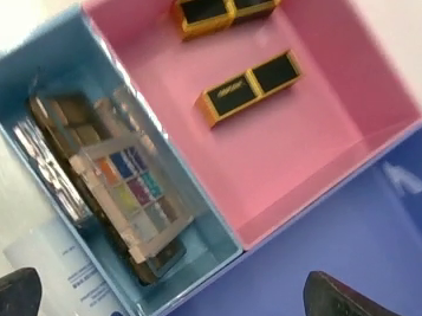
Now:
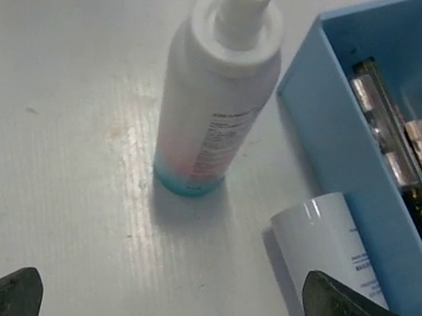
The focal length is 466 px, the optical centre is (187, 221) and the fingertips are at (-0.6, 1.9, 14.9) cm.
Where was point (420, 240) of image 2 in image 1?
[98, 263]
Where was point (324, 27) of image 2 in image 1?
out of view
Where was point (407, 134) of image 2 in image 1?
[70, 170]
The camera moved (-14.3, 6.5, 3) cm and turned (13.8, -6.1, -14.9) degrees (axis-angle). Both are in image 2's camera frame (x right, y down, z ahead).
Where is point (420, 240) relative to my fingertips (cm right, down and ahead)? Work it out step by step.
Same point in image 1: (98, 263)
Lens distortion: small
Corrected for the turn = (98, 263) rotated by (-13.8, 6.1, 14.9) degrees = (122, 359)
Parallax in x = 122 - 420 = -298 px
Pixels from centre = 122 - 187 = -65 px
Depth = (focal length · move right - pixels from centre · move ahead) / parallax = (466 · (-14.3) - (-65) · 3) / (-298) = (-6663.8 - (-195)) / (-298) = -6468.8 / (-298) = 21.7 cm
Right of the camera = (x - centre x) · depth / focal length = (420 - 187) · 21.7 / 466 = 10.8 cm
Down from the camera = (y - centre y) · depth / focal length = (240 - 221) · 21.7 / 466 = 0.9 cm
From the fingertips = (right, down, depth) - fingertips = (10.8, 0.9, 21.7) - (-0.6, 1.9, 14.9) = (11.4, -1.0, 6.8) cm
Is that point where the fingertips would close? no
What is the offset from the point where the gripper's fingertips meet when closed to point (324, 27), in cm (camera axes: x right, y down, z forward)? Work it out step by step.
Same point in image 1: out of view, so can't triangulate
Estimated depth ≈ 24.4 cm
Right of the camera = (x - centre x) · depth / focal length = (324 - 187) · 24.4 / 466 = 7.2 cm
Down from the camera = (y - centre y) · depth / focal length = (27 - 221) · 24.4 / 466 = -10.2 cm
From the fingertips = (right, down, depth) - fingertips = (7.2, -10.2, 24.4) - (-0.6, 1.9, 14.9) = (7.8, -12.1, 9.5) cm
Is that point where the fingertips would close? no
